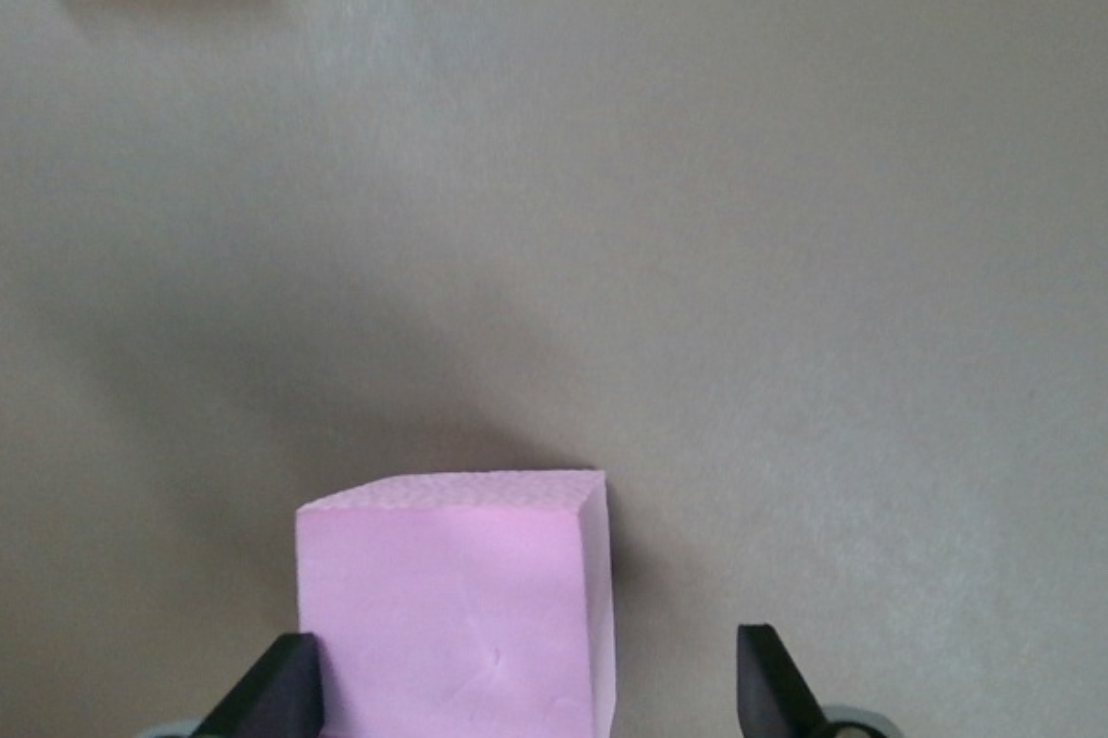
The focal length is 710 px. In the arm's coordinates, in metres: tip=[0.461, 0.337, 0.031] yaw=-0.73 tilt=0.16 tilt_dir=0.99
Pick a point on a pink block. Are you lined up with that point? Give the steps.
Pink block: pixel (456, 605)
Going straight down, the gripper lands at: (531, 638)
Offset right in the picture ≈ -0.013 m
Offset up in the picture ≈ 0.014 m
Picture right, in the arm's axes = (cos(yaw), sin(yaw)) = (cos(-0.73), sin(-0.73)) = (0.745, -0.667)
Picture up, in the arm's axes = (-sin(yaw), cos(yaw)) = (0.667, 0.745)
Move = offset right · picture right + offset up · picture up = -0.013 · (0.745, -0.667) + 0.014 · (0.667, 0.745) = (0.000, 0.019) m
Goal = tip + move = (0.461, 0.337) + (0.000, 0.019) = (0.461, 0.356) m
Distance to move = √(0.000² + 0.019²) = 0.019 m
Lined up (within 0.02 m)? 0.019 < 0.02, so yes
